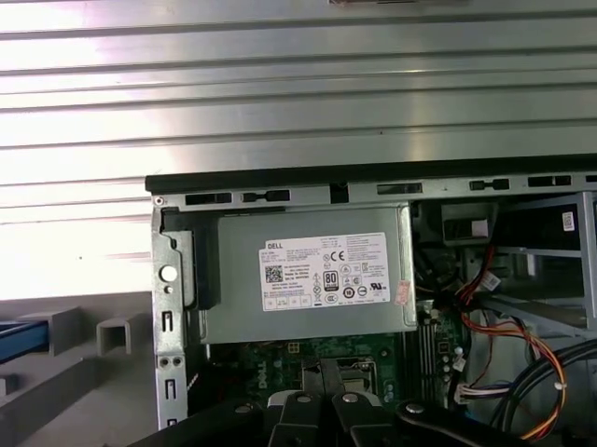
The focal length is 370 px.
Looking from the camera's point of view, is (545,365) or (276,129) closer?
(545,365)

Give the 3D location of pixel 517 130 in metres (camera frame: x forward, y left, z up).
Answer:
(0.391, -0.234, 0.104)

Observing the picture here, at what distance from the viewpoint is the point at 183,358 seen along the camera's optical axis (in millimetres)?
204

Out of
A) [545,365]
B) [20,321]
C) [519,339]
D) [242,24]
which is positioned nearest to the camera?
[545,365]

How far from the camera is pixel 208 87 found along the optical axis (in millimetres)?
384

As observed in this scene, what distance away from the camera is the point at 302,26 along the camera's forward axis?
388mm

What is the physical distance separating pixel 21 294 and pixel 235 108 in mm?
291

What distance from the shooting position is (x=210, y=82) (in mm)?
385

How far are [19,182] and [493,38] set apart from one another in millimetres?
523

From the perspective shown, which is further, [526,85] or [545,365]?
[526,85]

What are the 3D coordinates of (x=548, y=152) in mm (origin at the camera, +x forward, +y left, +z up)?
(390, -267, 81)

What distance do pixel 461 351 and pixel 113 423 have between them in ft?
1.149

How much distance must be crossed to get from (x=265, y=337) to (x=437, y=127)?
0.964ft

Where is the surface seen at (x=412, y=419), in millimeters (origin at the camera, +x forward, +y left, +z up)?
(101, -31, -53)

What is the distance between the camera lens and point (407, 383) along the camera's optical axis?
1.172 feet

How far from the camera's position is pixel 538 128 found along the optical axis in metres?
0.391

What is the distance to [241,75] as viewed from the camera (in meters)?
0.386

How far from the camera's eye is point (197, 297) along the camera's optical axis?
0.209 metres

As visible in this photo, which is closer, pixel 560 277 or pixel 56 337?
pixel 56 337

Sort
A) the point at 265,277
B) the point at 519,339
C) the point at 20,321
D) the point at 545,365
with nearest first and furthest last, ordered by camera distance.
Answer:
the point at 265,277 < the point at 545,365 < the point at 20,321 < the point at 519,339

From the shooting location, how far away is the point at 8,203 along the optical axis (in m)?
0.376

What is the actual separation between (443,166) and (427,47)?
0.241 metres

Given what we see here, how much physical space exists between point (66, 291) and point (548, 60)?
1.850 feet
